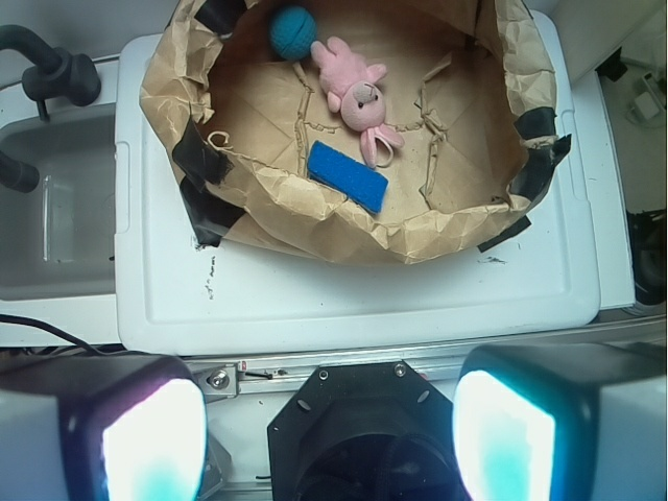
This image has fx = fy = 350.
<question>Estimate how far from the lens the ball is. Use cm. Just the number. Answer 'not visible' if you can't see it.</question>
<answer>28</answer>
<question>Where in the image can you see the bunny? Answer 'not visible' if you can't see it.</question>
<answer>[354, 91]</answer>
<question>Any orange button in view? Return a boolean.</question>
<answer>False</answer>
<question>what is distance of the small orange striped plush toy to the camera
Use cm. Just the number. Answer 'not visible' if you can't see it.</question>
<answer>not visible</answer>
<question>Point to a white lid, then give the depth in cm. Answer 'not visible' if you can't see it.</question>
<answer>[366, 292], 28 cm</answer>
